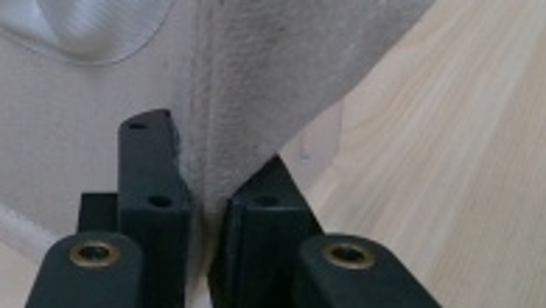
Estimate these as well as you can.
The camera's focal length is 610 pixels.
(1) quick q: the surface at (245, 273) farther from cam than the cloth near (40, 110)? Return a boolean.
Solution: false
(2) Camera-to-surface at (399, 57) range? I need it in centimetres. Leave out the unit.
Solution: 37.2
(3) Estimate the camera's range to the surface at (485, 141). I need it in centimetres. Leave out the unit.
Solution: 31.6
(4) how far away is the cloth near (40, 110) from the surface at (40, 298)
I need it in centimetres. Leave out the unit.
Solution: 9.4
